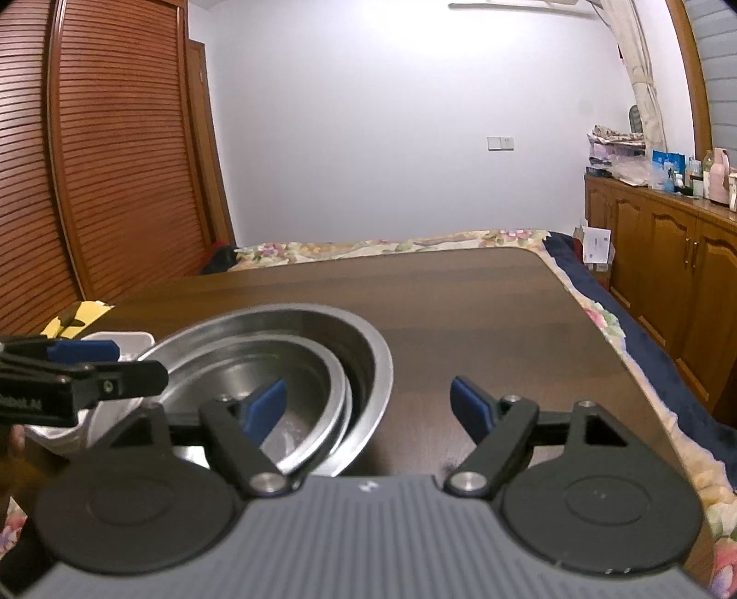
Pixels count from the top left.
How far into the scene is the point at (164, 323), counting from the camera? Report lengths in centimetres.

Somewhere near 34.7 centimetres.

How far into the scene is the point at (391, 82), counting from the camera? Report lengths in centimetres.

Somewhere near 173.9 centimetres.

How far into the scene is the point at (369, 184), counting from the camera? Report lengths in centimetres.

Somewhere near 204.5 centimetres.

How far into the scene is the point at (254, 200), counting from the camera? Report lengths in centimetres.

Somewhere near 222.1 centimetres.

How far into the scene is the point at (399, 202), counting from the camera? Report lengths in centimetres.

Somewhere near 206.1 centimetres.

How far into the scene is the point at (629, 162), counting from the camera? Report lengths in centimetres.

Somewhere near 130.7 centimetres.

